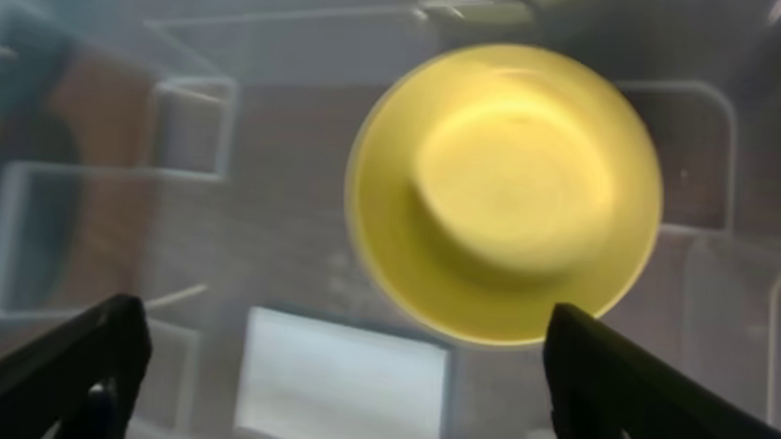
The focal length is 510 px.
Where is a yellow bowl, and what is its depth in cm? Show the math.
Position in the image: (505, 186)
Edge pixels: (359, 253), (645, 132)
Apparent size = sqrt((645 - 359)^2 + (253 - 132)^2) = 311 px
True size: about 11.4 cm
Distance = focal length * true size / apparent size = 510 * 11.4 / 311 = 18.7 cm
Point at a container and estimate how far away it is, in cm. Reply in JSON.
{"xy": [161, 85], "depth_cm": 37.9}
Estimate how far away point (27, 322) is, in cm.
39.9
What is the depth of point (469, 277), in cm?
20.2
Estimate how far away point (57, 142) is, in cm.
42.0
